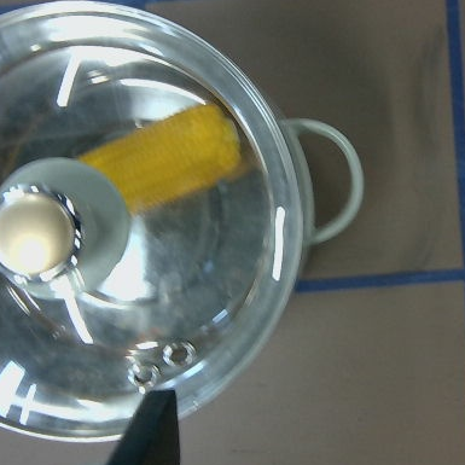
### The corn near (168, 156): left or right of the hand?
The lateral correction needed for the corn near (168, 156) is to the left.

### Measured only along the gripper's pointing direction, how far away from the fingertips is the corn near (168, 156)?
The gripper's remaining advance to be level with the corn near (168, 156) is 0.188 m.

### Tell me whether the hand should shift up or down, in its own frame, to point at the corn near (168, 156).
In the gripper's frame, the vertical direction toward the corn near (168, 156) is up.

